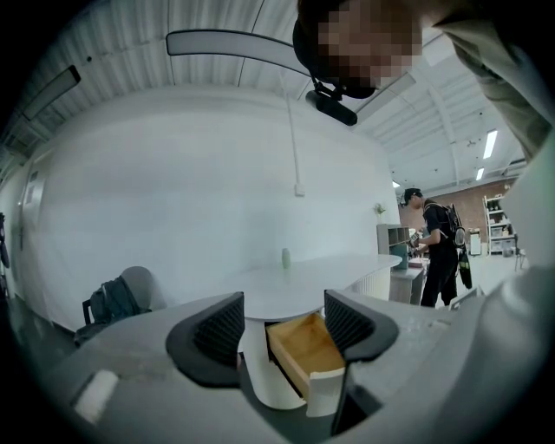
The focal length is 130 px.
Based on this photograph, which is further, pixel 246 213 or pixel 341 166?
pixel 341 166

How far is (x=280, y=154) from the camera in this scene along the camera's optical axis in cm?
103.9

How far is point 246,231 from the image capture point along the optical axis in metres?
0.87

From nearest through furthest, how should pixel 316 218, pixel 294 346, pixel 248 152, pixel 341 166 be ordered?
pixel 294 346
pixel 248 152
pixel 316 218
pixel 341 166

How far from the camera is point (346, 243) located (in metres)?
1.21

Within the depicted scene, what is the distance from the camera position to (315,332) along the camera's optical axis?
45.5cm

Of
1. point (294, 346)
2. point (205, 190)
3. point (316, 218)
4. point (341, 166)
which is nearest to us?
point (294, 346)

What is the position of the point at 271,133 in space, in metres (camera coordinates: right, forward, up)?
(-0.094, 1.033, 0.822)

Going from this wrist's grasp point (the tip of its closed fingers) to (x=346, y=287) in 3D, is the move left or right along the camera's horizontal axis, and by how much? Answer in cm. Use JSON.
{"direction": "right", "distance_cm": 22.8}

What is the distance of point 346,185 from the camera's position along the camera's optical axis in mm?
1308

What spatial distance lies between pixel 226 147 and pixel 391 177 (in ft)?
8.55

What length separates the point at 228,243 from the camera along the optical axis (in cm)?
81.5

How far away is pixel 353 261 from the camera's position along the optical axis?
0.85 metres

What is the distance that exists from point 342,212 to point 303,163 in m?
0.61

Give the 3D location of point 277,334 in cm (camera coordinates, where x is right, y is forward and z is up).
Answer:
(-2.0, 40.3, -40.7)

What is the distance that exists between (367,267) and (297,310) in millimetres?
559

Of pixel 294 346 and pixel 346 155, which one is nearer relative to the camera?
pixel 294 346

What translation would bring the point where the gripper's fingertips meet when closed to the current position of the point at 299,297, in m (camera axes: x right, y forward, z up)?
(0.048, 0.279, -0.182)

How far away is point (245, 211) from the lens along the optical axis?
0.88 metres

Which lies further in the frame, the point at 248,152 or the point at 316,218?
the point at 316,218

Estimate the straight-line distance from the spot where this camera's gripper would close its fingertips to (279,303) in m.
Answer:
0.31

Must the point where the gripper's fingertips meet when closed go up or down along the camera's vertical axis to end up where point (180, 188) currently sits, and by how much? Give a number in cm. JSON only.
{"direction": "up", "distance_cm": 29.8}

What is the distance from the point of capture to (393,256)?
0.80m

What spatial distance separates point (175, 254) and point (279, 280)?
67.0cm

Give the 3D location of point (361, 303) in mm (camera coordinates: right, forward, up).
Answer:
(57, 77, -57)

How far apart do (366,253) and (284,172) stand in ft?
4.09

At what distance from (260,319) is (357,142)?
2242 millimetres
